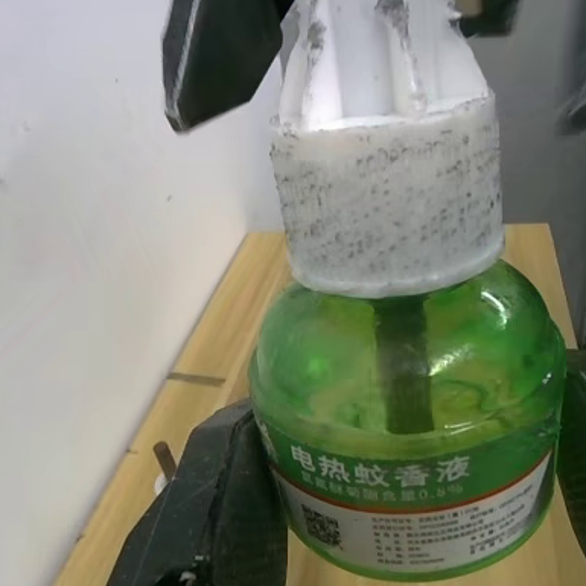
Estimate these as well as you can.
Question: will need to grip the small green translucent liquid bottle at [425, 468], how wide is it
A. 1.6 centimetres B. 3.7 centimetres C. 2.4 centimetres D. 1.0 centimetres
Answer: B

Question: Estimate depth: the small green translucent liquid bottle at [425, 468].
A. 6.8 centimetres B. 3.2 centimetres
Answer: A

